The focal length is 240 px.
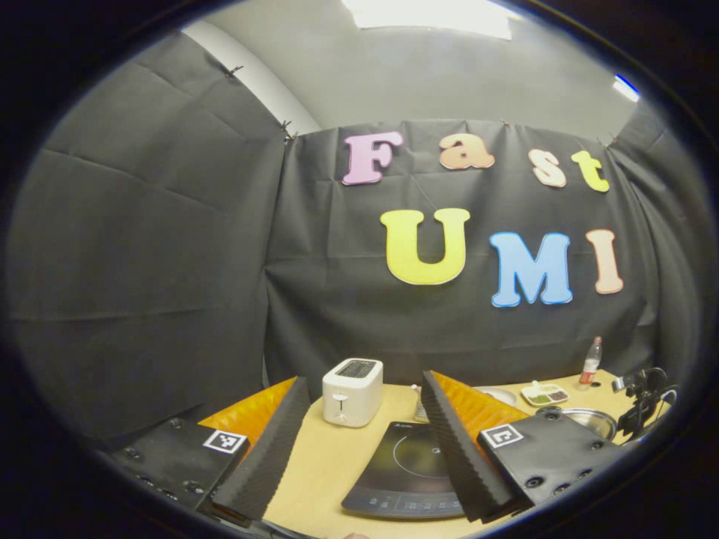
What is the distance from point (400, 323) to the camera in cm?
90.2

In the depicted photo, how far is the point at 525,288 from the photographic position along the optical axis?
0.788 meters

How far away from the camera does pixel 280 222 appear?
1.069m

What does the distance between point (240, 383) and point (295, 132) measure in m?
1.671

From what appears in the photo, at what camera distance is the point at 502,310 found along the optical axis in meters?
0.802

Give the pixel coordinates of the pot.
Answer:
(592, 421)

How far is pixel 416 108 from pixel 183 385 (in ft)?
10.599

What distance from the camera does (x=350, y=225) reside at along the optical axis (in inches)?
40.48

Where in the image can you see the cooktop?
(405, 468)

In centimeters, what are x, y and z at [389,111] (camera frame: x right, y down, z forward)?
(36.2, -212.0, 222.3)

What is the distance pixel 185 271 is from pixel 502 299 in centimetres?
114.4

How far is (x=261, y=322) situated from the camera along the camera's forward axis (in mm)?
931

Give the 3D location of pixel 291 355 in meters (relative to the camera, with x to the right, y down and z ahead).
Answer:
(-0.297, 0.430, 0.957)

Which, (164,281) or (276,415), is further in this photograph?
(164,281)

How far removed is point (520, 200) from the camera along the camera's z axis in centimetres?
84.6

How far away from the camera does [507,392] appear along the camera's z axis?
0.634 meters

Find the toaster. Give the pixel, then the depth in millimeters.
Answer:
(352, 391), 530 millimeters

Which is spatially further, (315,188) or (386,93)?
(386,93)

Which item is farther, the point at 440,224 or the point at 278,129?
the point at 278,129

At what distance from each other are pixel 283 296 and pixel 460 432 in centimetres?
101.6
